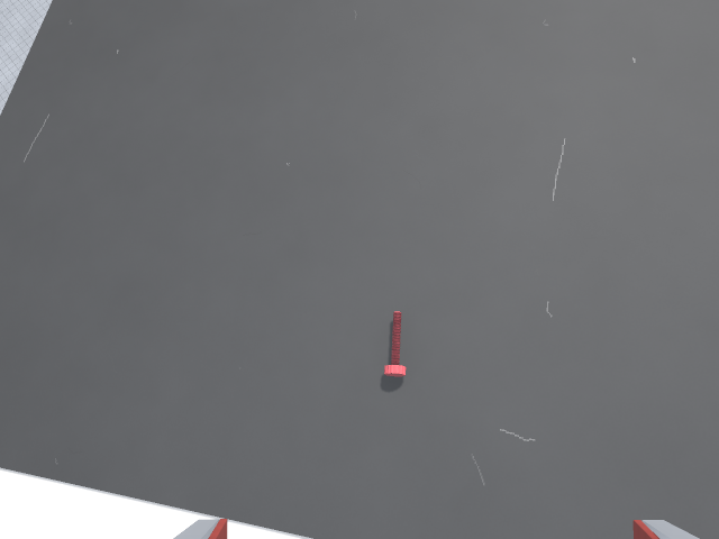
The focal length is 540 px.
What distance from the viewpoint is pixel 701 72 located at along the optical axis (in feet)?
0.884

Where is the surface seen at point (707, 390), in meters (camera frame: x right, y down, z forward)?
(0.142, 0.049, 0.220)

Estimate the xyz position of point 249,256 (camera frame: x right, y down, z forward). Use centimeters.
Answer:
(-5.7, -0.7, 27.8)

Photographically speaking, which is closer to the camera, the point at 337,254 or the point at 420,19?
the point at 337,254

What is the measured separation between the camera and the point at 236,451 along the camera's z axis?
9.63 inches

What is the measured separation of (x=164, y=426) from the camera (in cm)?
25.5

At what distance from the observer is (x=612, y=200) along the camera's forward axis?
25.5cm

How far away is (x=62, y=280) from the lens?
29.3cm

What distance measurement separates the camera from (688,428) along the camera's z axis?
216mm

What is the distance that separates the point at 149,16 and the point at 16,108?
0.342ft

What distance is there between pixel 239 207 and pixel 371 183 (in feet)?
0.237

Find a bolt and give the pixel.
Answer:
(396, 349)

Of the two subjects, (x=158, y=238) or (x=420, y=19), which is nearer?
(x=158, y=238)

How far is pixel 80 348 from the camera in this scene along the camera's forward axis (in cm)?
27.7

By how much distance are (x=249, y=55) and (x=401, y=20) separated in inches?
3.67

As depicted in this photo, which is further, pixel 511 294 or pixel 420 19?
pixel 420 19

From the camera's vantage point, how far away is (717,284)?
0.233 m

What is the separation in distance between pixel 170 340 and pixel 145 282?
3.7cm
